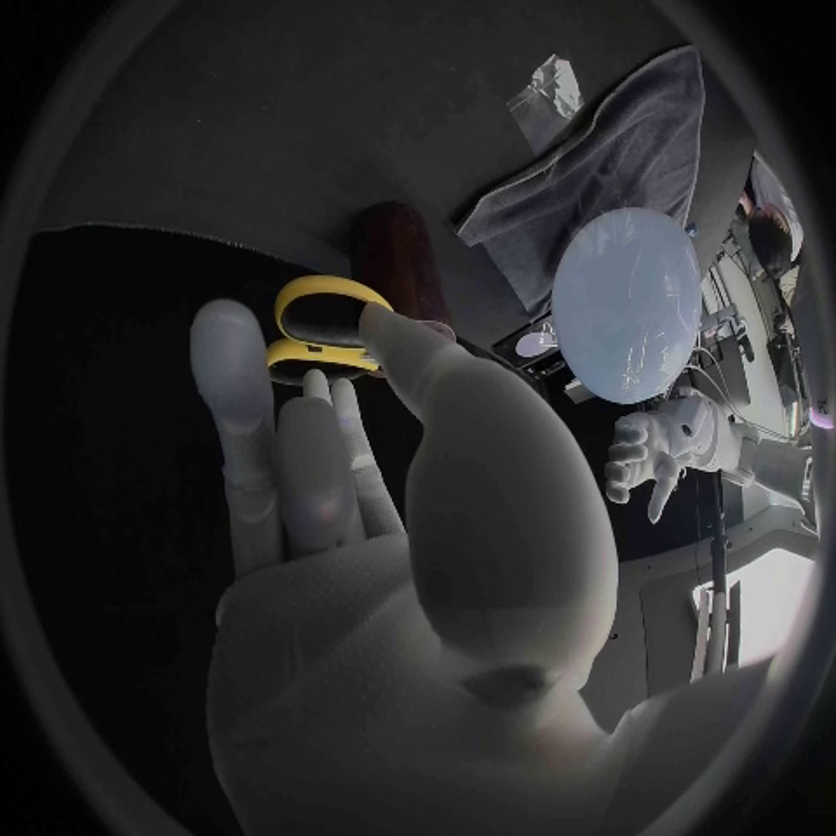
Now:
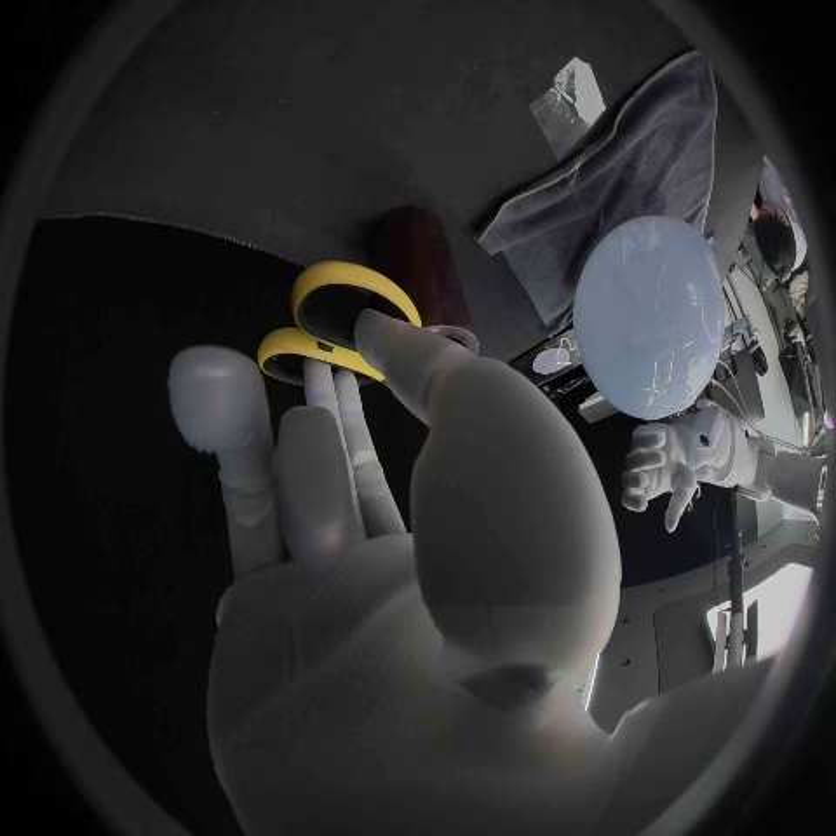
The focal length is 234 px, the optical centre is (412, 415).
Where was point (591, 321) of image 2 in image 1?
[568, 309]
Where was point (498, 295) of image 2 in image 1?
[479, 283]
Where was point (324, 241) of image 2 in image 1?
[307, 238]
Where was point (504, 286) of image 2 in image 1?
[484, 275]
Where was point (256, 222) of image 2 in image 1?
[241, 223]
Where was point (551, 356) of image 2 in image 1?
[533, 339]
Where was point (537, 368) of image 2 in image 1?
[520, 351]
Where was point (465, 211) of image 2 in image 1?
[444, 205]
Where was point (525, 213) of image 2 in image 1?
[503, 206]
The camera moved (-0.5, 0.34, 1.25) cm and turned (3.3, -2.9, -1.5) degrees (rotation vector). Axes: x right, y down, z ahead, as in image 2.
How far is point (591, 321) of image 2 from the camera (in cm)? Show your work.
Match in image 1: (568, 309)
Lens distortion: too large to triangulate
Estimated depth ~ 19.3 cm
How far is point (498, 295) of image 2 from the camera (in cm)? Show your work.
Match in image 1: (479, 283)
Lens distortion: too large to triangulate
Estimated depth ~ 29.2 cm
